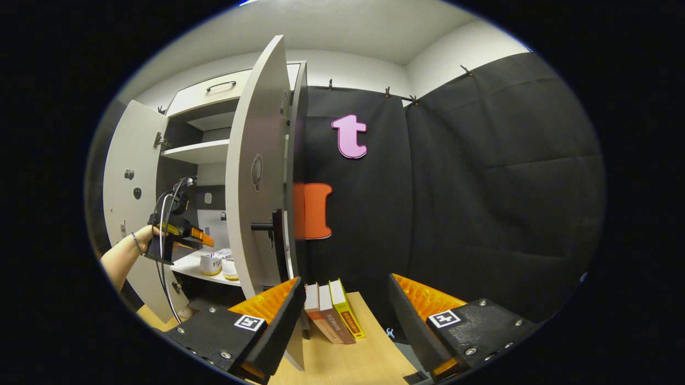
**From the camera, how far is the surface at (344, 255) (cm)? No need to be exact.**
around 83 cm

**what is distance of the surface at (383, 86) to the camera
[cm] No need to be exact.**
around 151 cm

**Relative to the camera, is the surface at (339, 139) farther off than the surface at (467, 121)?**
yes

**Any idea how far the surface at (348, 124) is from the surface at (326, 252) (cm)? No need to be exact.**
around 76 cm

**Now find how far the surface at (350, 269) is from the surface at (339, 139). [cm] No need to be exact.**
around 77 cm

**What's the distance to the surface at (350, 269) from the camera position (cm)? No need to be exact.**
around 83 cm

